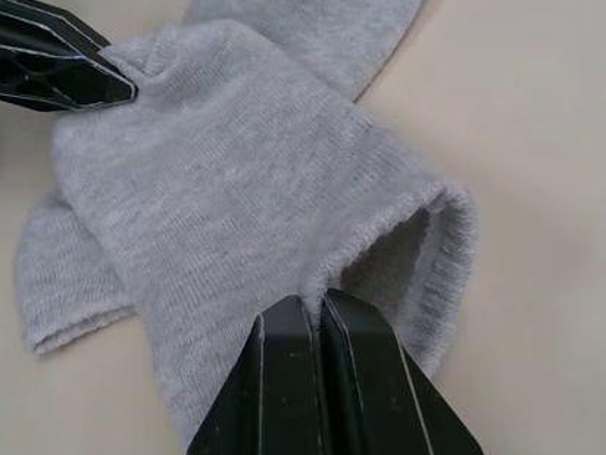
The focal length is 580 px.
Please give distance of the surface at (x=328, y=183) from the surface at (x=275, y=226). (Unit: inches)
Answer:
Measured in 3D, the distance from the surface at (x=328, y=183) to the surface at (x=275, y=226) is 0.6in.
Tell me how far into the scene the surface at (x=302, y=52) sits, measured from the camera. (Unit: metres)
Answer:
The surface at (x=302, y=52) appears at a camera distance of 0.167m.
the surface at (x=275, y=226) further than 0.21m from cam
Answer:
no
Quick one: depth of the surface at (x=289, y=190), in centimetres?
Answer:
The surface at (x=289, y=190) sits 13.5cm from the camera.
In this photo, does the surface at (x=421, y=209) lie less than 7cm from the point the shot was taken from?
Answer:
no
